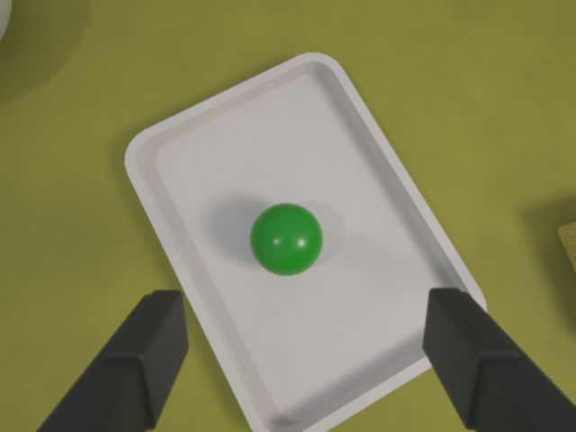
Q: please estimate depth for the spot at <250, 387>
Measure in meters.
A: 0.243 m.
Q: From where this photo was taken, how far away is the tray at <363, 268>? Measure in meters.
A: 0.259 m.
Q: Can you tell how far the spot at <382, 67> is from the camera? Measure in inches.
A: 11.5 in.
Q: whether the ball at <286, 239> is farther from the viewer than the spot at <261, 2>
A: No.
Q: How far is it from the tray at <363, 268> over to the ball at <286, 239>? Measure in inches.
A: 3.1 in.
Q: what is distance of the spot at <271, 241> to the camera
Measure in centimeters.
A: 21.2 cm.
